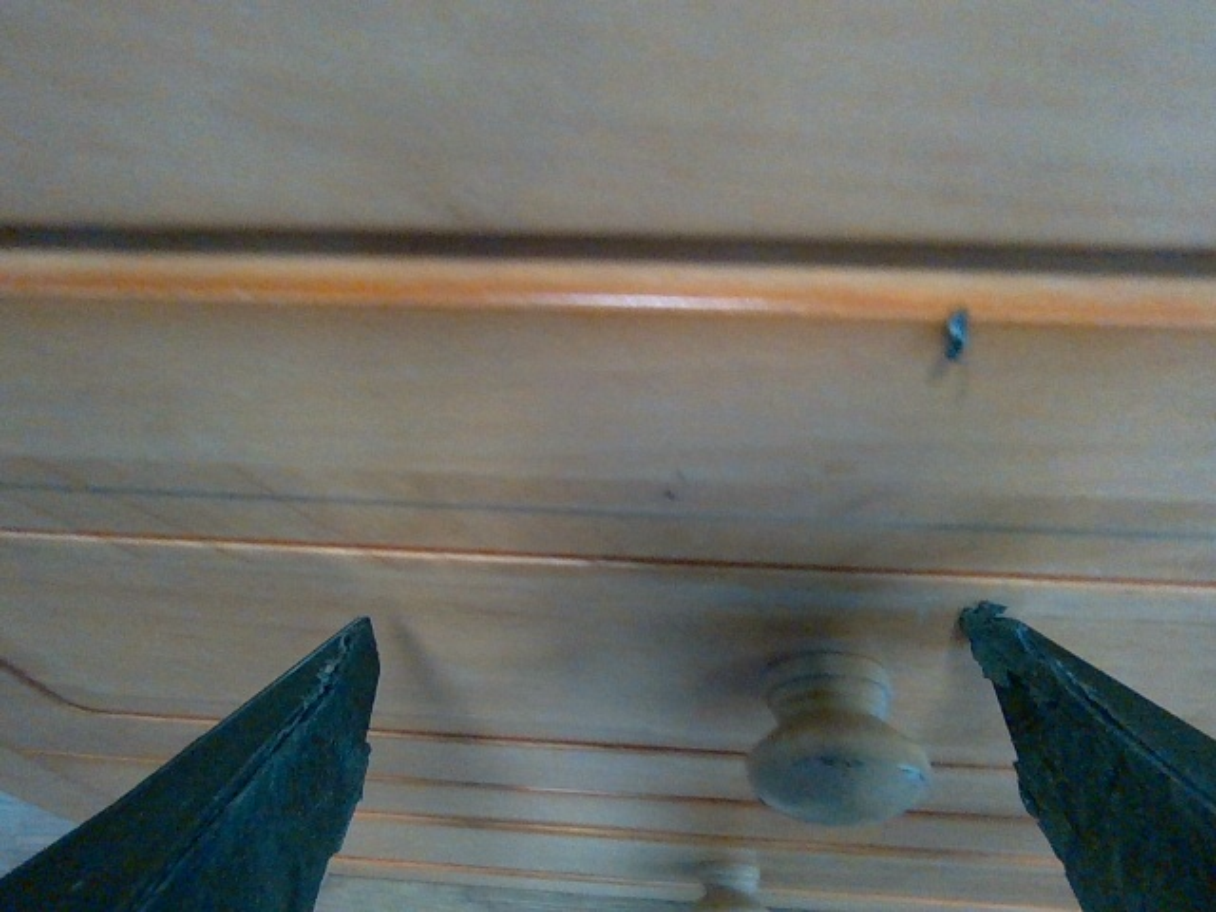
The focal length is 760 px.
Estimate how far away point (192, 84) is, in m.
0.054
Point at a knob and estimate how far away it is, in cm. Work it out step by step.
Pixel: (838, 741)
Opposite edges: (783, 658), (865, 823)
Apparent size = √((865 - 783)² + (823 - 658)²) = 184 px
True size ≈ 2.6 cm
Depth = focal length · true size / apparent size = 760 · 2.6 / 184 = 10.7 cm
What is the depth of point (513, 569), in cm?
9.4
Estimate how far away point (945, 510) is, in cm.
8.0
